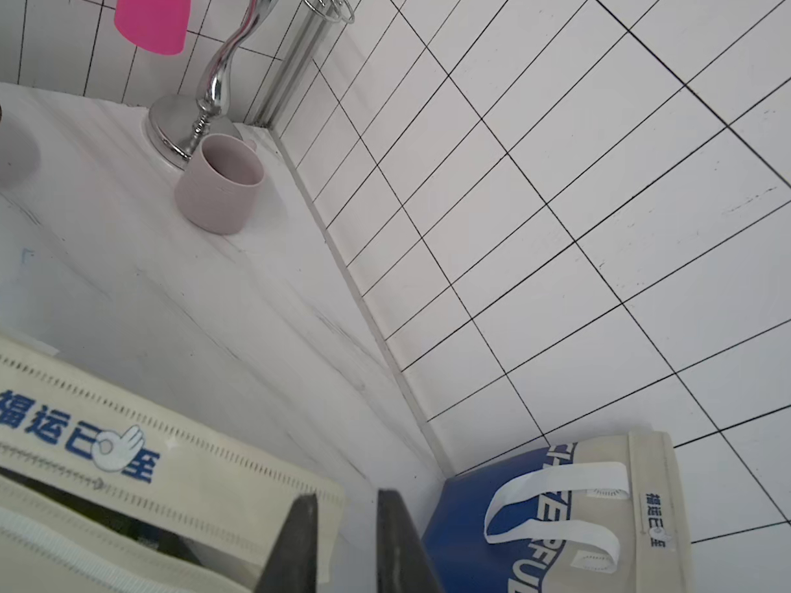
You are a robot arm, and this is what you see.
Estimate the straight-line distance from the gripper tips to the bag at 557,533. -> 36.3 cm
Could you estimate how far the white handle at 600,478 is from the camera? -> 39.9 cm
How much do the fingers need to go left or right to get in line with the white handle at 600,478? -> right: 23.1 cm
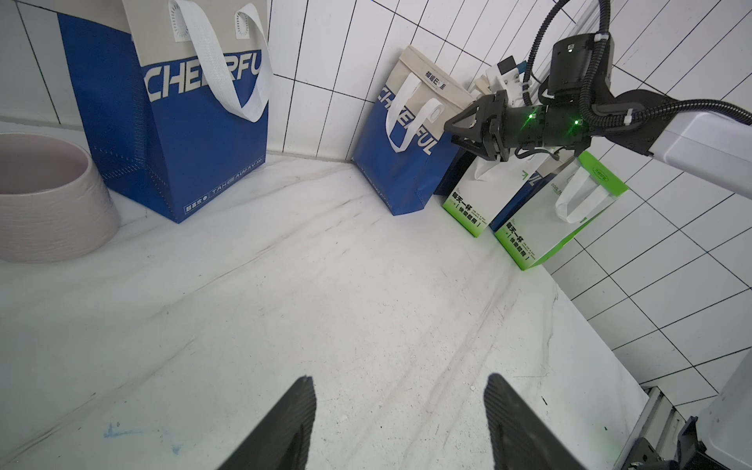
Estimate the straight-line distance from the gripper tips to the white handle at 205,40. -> 36.0 cm
